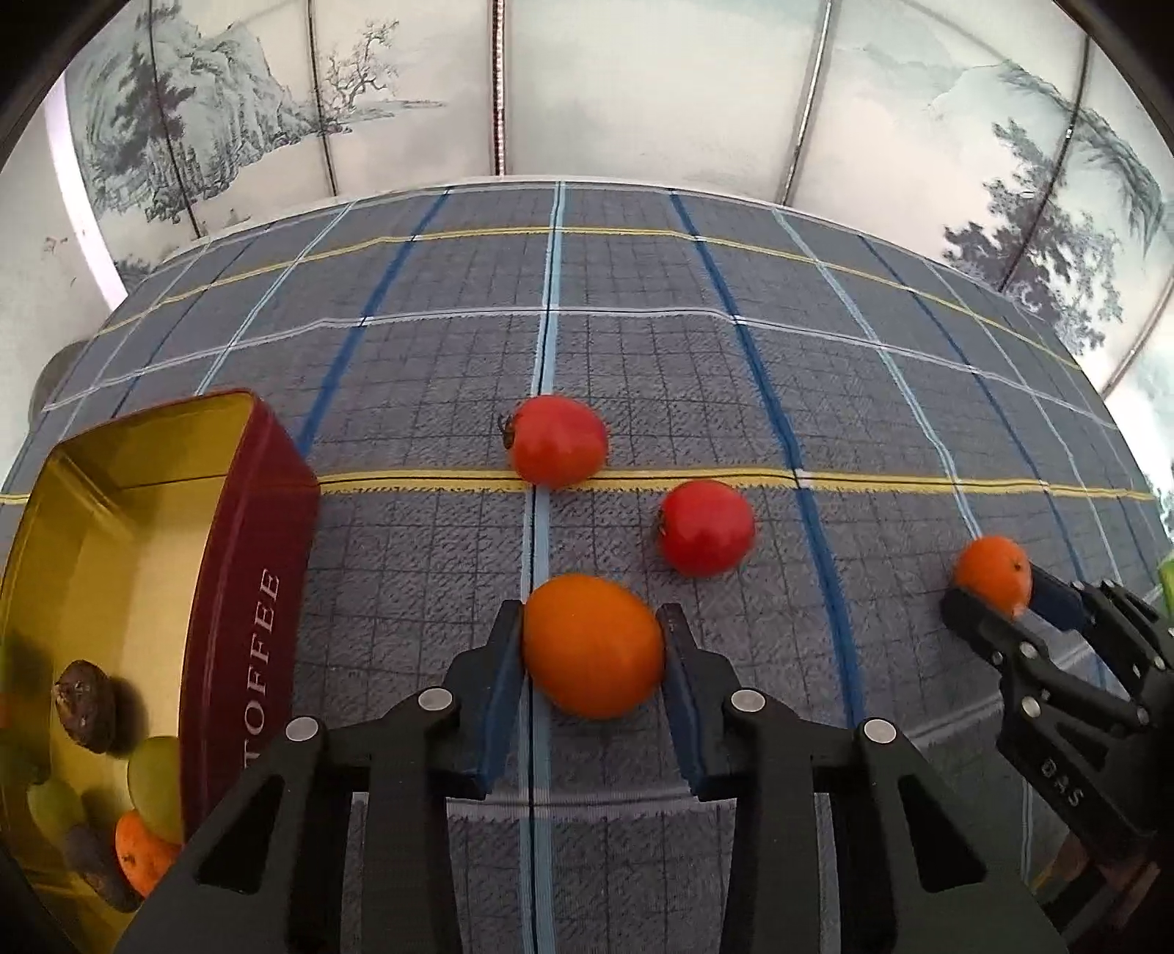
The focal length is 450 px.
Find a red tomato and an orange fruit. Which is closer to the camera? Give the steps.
Red tomato: pixel (706, 521), depth ≈ 12.9 cm
Orange fruit: pixel (593, 643), depth ≈ 10.2 cm
Depths: 10.2 < 12.9
Answer: orange fruit
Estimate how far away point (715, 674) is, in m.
0.086
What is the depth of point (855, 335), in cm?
23.7
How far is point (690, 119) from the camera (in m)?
0.521
